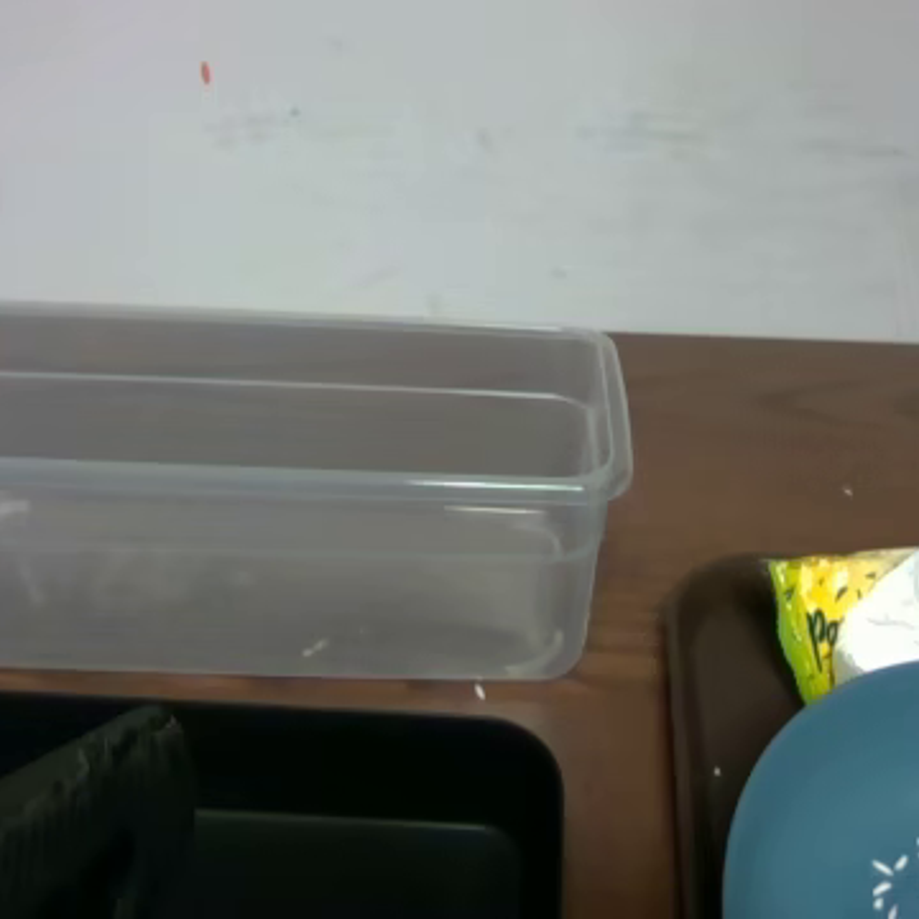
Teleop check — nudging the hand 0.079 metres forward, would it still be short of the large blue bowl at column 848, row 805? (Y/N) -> Y.
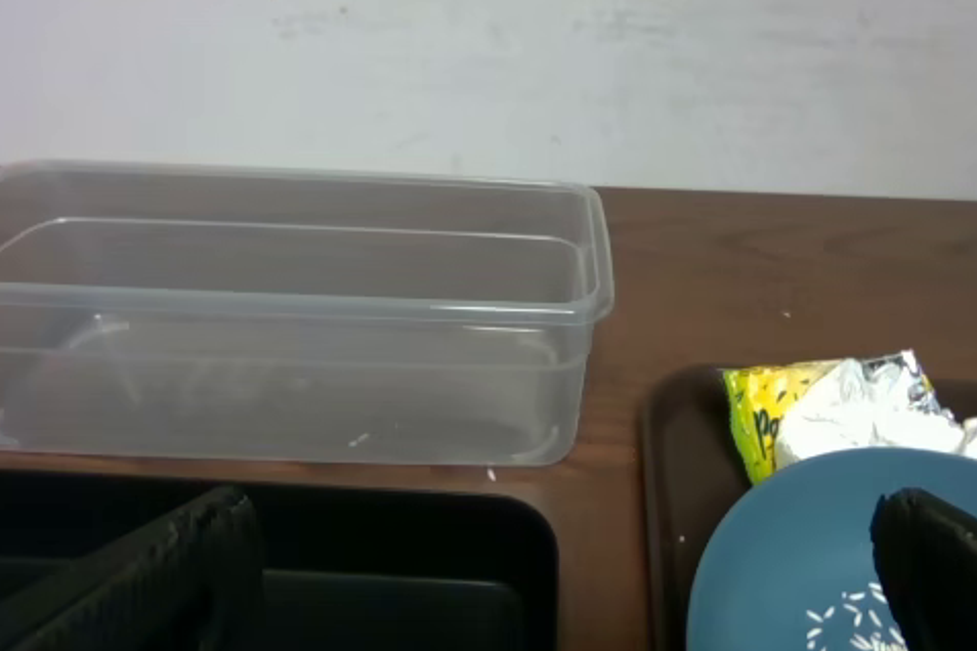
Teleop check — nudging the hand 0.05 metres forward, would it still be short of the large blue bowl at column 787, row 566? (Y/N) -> Y.
